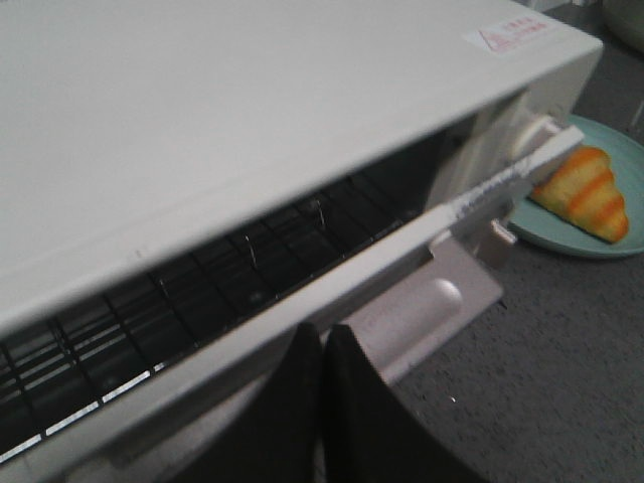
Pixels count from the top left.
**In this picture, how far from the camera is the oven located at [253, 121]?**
16.4 cm

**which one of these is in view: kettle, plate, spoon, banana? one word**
Plate

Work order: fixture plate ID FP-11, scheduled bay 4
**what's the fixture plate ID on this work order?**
FP-11

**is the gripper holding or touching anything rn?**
It doesn't visibly hold anything, though its dark tip overlaps the white appliance's lower part, so contact is unclear.

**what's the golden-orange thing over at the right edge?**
It looks like a croissant.

